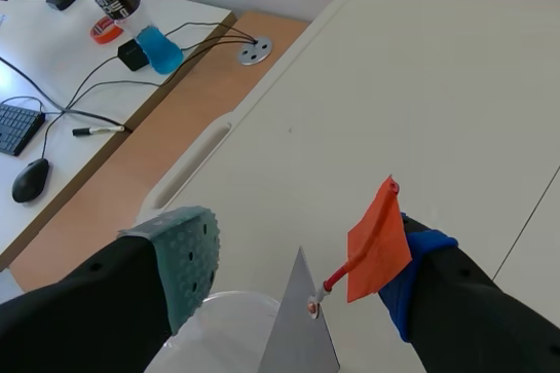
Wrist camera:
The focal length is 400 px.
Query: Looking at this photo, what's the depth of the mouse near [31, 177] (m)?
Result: Relative to the camera, the mouse near [31, 177] sits at a depth of 0.775 m.
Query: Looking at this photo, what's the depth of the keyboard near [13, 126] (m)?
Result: Relative to the camera, the keyboard near [13, 126] sits at a depth of 0.900 m.
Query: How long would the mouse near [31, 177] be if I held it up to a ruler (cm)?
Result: Measured along its longest side, the mouse near [31, 177] is about 9.0 cm.
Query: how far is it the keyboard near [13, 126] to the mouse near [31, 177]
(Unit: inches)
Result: Measured in 3D, the distance from the keyboard near [13, 126] to the mouse near [31, 177] is 8.7 in.
